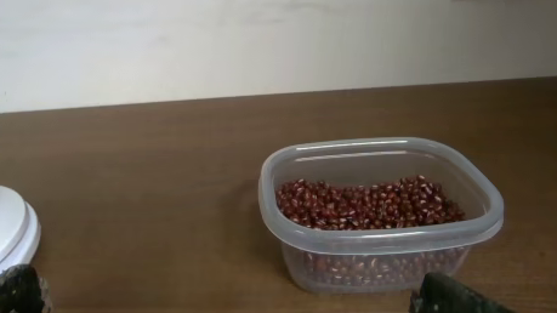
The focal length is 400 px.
- Tell me the distance between the camera and the spot at pixel (x=305, y=242).
- The depth is 9.8 inches.
- Tell me which of the spot at pixel (x=342, y=111) and the spot at pixel (x=550, y=307) is more distant from the lens.
- The spot at pixel (x=342, y=111), by depth.
- How far is the spot at pixel (x=374, y=268) to the spot at pixel (x=305, y=242)?
- Somewhere around 2.3 inches.
- What's the z-distance of the spot at pixel (x=374, y=268) from the camera?
- Roughly 10.8 inches from the viewpoint.
- distance from camera to the spot at pixel (x=28, y=250)?
- 12.1 inches, roughly.
